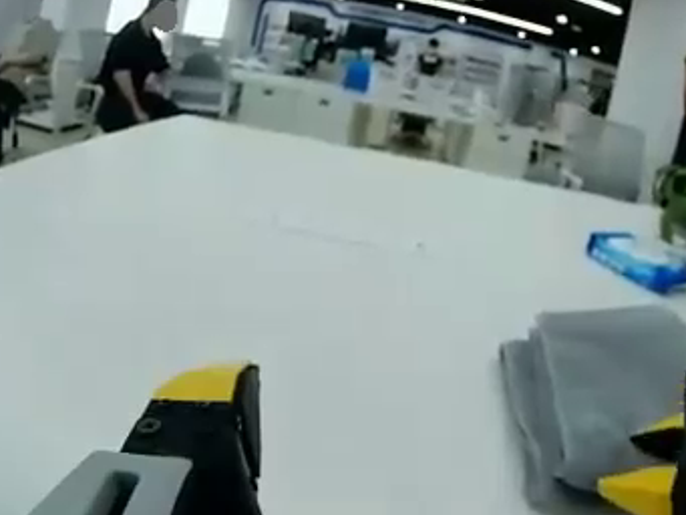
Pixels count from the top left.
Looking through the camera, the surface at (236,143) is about 93.9 centimeters away.
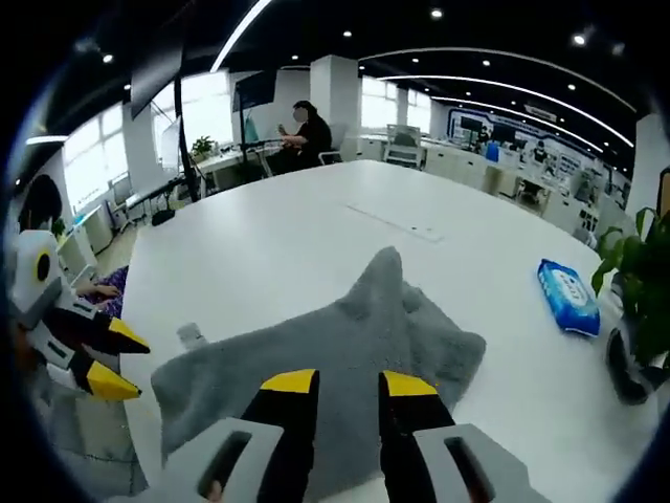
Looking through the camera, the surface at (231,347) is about 21.0 centimeters away.
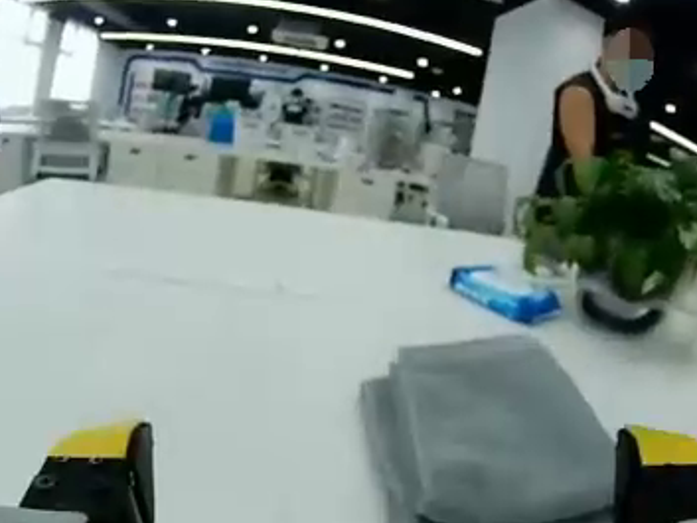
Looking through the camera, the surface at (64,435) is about 21.8 centimeters away.
